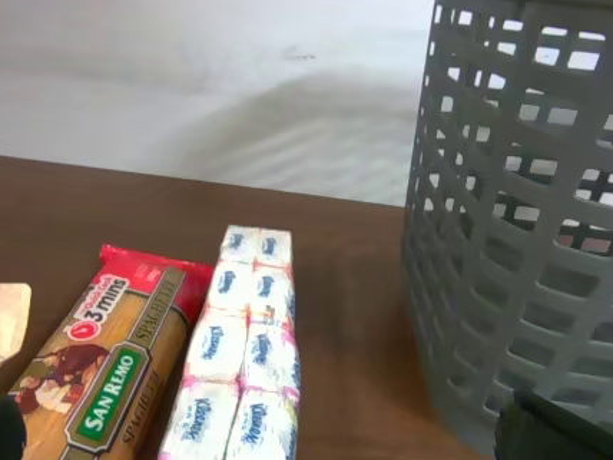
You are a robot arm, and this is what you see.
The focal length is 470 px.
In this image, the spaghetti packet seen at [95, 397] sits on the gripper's left.
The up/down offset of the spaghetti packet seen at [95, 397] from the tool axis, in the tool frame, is 11.6 centimeters down.
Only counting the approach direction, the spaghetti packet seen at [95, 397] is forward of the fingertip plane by 12.9 centimeters.
